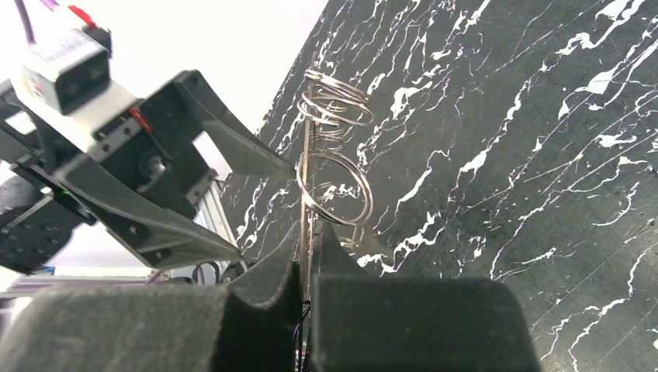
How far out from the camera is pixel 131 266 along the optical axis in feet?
2.503

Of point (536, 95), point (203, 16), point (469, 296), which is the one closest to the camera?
point (469, 296)

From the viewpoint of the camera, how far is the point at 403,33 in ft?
1.364

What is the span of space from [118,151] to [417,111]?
0.959 ft

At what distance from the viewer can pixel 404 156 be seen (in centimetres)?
37.7

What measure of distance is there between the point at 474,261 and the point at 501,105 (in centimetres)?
14.7

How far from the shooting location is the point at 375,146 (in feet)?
1.349

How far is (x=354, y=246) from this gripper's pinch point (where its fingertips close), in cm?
25.9

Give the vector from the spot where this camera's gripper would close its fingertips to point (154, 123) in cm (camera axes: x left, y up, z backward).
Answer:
(12.8, 6.8, -10.9)

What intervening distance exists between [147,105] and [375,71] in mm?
284

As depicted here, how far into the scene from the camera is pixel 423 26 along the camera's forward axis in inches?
15.58

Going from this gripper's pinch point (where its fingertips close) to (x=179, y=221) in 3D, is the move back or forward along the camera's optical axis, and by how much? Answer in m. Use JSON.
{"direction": "forward", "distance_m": 0.079}

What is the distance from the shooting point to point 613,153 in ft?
0.806

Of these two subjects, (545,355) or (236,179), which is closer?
(545,355)

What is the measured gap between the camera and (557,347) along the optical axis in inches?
9.66

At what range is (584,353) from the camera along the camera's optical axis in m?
0.234

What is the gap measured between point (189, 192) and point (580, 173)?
319 mm

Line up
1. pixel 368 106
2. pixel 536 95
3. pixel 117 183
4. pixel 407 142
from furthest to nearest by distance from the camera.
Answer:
pixel 368 106, pixel 407 142, pixel 536 95, pixel 117 183

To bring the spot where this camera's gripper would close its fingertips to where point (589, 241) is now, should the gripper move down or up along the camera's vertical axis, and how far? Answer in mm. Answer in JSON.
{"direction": "down", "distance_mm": 21}

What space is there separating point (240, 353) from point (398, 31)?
45.2 centimetres

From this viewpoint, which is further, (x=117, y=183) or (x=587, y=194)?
(x=587, y=194)

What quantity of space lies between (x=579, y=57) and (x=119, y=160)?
0.370 meters

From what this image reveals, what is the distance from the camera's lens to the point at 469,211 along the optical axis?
31.2 centimetres

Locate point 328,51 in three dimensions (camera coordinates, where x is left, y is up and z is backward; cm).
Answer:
(0.1, 21.3, -51.7)

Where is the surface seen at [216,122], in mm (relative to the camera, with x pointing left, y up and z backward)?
(94, 55, -279)

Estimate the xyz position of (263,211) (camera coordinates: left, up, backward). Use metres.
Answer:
(0.109, -0.036, -0.554)

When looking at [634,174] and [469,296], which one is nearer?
[469,296]
